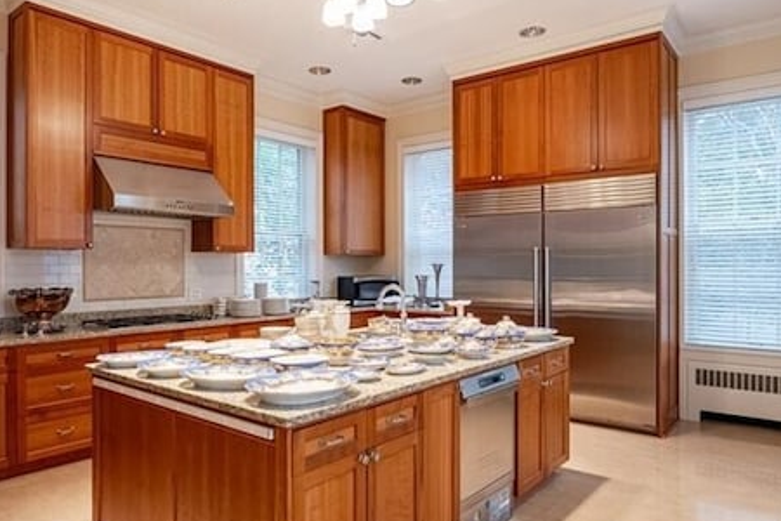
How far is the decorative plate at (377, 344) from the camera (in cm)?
286.3
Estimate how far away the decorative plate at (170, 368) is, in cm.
236.1
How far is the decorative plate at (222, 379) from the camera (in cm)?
211.5
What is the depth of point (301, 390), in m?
1.91
